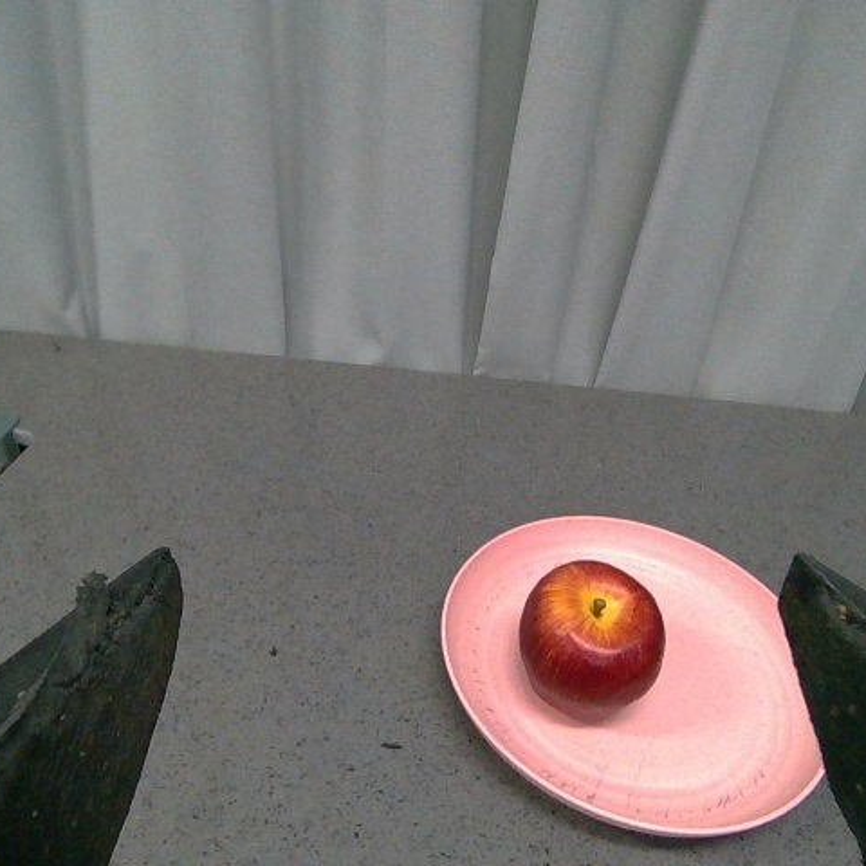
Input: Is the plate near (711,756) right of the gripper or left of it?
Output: Right.
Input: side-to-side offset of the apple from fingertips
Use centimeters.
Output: Right: 9 cm.
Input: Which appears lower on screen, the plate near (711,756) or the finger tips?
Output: The plate near (711,756).
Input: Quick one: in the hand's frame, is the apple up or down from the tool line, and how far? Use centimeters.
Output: Down: 21 cm.
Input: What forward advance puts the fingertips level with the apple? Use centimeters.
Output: 20 cm.
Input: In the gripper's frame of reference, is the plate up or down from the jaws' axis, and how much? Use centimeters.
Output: Down: 28 cm.
